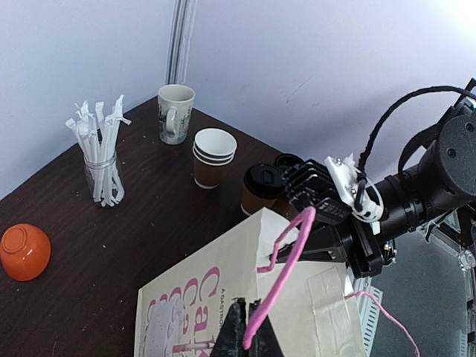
the mug or the paper bag in front: The paper bag.
width across the mug: 7.8 cm.
